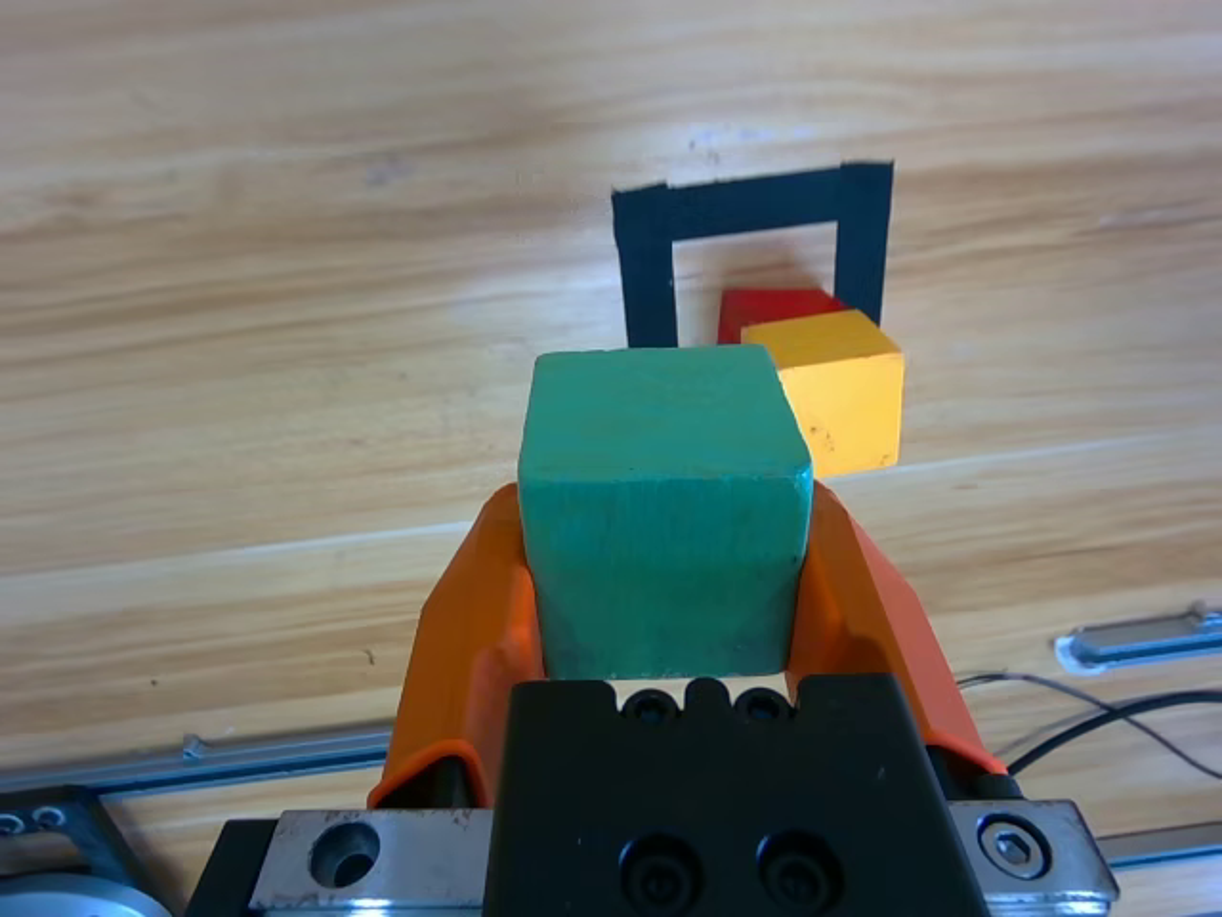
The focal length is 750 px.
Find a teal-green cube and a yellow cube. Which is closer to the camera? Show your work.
Teal-green cube: pixel (669, 478), depth ≈ 10.5 cm
Yellow cube: pixel (837, 363), depth ≈ 22.0 cm
Compare the depths: 10.5 < 22.0
Answer: teal-green cube
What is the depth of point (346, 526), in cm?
32.6
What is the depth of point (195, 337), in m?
0.281
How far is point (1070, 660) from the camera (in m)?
0.395
